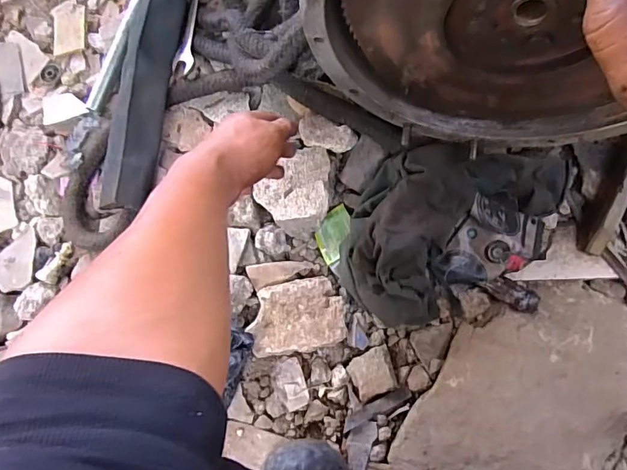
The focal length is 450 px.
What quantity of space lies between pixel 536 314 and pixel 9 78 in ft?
2.562

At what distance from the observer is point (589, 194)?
1.842 feet

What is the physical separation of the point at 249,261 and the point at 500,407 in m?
0.347

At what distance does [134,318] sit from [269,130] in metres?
0.215

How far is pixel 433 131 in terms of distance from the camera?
0.507m

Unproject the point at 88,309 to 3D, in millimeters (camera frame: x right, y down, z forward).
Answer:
(-94, 31, 197)

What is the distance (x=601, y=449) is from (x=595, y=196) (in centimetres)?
29.9

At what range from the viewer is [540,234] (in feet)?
1.746

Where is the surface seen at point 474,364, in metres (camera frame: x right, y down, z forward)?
(0.189, 0.151, 0.524)

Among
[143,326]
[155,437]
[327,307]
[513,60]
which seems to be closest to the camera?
[155,437]

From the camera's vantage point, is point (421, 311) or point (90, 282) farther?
point (421, 311)

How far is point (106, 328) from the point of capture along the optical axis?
0.629ft

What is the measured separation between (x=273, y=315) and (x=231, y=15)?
36.2 cm

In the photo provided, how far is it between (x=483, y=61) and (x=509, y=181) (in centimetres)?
20.5

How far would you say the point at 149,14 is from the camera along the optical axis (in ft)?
1.898

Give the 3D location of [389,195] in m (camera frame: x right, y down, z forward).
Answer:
(0.087, -0.045, 0.509)

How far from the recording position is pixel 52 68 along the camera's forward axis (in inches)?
26.13

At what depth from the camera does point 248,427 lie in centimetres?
56.4

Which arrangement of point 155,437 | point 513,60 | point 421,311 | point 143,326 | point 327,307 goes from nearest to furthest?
point 155,437 < point 143,326 < point 513,60 < point 421,311 < point 327,307

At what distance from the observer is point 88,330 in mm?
189

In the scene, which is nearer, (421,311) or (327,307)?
(421,311)

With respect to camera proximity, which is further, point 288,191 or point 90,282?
point 288,191

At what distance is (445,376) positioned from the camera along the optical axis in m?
0.531
